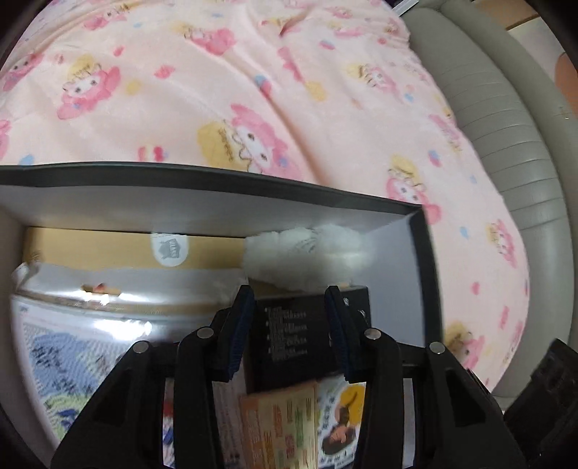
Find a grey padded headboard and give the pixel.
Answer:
[506,126]

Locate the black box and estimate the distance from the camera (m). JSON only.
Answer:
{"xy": [217, 206], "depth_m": 0.099}

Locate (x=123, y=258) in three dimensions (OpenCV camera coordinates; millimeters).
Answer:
(-105, 14, 114)

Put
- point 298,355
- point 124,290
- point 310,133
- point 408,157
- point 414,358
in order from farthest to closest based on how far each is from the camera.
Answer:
1. point 408,157
2. point 310,133
3. point 298,355
4. point 124,290
5. point 414,358

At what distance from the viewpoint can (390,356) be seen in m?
0.061

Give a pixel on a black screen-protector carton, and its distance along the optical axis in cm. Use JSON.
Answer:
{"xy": [293, 336], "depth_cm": 13.5}

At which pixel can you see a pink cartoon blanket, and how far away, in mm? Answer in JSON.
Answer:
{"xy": [253, 90], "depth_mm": 197}

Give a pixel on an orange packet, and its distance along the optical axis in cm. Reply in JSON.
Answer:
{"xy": [282, 426], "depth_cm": 11.1}

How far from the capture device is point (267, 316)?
0.428ft

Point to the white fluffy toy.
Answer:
(307, 256)

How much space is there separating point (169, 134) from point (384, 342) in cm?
19.6

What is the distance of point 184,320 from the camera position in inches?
4.29

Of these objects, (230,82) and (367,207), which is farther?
(230,82)

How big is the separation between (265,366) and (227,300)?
4.9cm

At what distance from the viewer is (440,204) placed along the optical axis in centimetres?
23.7

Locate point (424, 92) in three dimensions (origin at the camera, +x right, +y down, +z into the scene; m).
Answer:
(0.280, -0.297, 0.319)

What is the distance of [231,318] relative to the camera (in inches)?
3.39

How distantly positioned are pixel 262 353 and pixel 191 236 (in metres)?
0.089

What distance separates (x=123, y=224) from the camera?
0.105m

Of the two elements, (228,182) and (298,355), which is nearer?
(228,182)

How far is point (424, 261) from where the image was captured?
0.439ft

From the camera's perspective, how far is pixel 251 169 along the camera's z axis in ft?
0.575

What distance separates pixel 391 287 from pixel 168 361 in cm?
15.7
